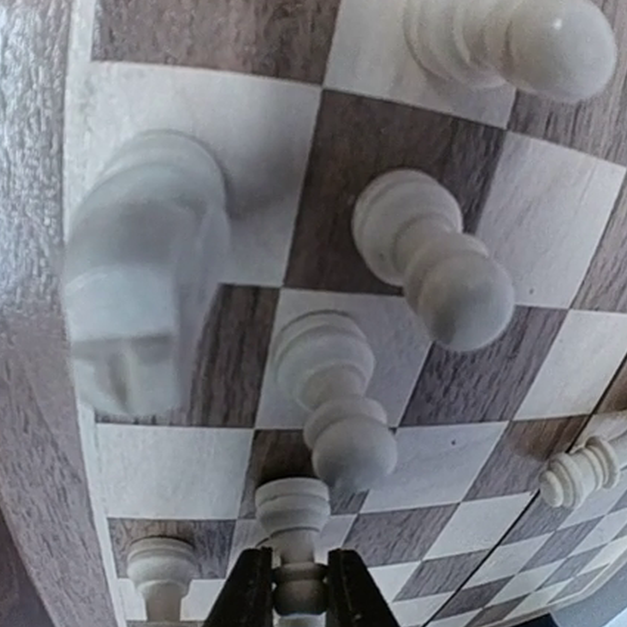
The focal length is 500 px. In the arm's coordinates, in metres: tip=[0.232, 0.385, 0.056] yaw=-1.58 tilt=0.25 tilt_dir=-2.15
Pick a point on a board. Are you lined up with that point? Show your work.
Board: at (6, 207)
Where the gripper would land: (301, 573)
Offset right in the picture ≈ -0.037 m
Offset up in the picture ≈ 0.076 m
Picture right, in the arm's axes = (cos(yaw), sin(yaw)) = (cos(-1.58), sin(-1.58)) = (-0.009, -1.000)
Picture up, in the arm's axes = (-sin(yaw), cos(yaw)) = (1.000, -0.009)
Move = offset right × picture right + offset up × picture up = -0.037 × (-0.009, -1.000) + 0.076 × (1.000, -0.009) = (0.076, 0.036) m
New position = tip + move = (0.232, 0.385) + (0.076, 0.036) = (0.308, 0.421) m
Distance to move = √(0.076² + 0.036²) = 0.084 m
Lined up (within 0.02 m)? 0.084 ≥ 0.02, so no
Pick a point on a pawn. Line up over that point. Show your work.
Pawn: at (300, 589)
Where the gripper would land: (301, 573)
Offset right in the picture ≈ -0.002 m
Offset up in the picture ≈ 0.009 m (as if seen from straight overhead; perspective puts the point's pixel below the landing spot)
Picture right, in the arm's axes = (cos(yaw), sin(yaw)) = (cos(-1.58), sin(-1.58)) = (-0.009, -1.000)
Picture up, in the arm's axes = (-sin(yaw), cos(yaw)) = (1.000, -0.009)
Move = offset right × picture right + offset up × picture up = -0.002 × (-0.009, -1.000) + 0.009 × (1.000, -0.009) = (0.009, 0.002) m
New position = tip + move = (0.232, 0.385) + (0.009, 0.002) = (0.241, 0.387) m
Distance to move = √(0.009² + 0.002²) = 0.009 m
Lined up before the move (within 0.02 m)? 0.009 < 0.02, so yes
